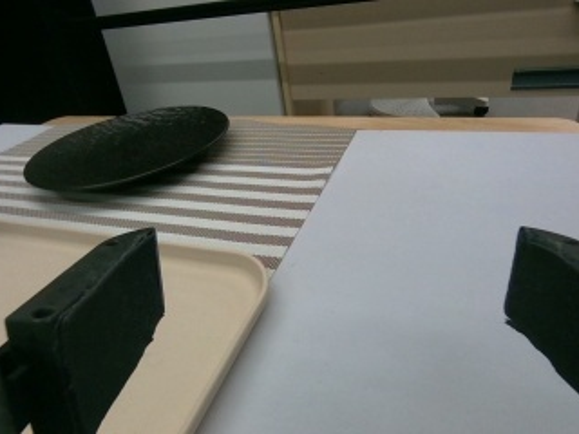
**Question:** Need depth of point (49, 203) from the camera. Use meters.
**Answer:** Close to 0.368 m.

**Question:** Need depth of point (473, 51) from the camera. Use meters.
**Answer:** Somewhere near 1.235 m.

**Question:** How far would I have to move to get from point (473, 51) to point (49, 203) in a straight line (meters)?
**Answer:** Estimated: 1.295 m.

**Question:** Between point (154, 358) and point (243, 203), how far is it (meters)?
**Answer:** My estimate is 0.150 m.

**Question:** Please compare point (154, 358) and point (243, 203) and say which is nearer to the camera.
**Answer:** Point (154, 358) sits closer.

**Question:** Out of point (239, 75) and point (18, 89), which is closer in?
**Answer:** It's point (18, 89).

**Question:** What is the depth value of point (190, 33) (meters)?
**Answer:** It's about 1.493 m away.

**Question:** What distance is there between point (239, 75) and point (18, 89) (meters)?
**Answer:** Best guess: 0.720 m.

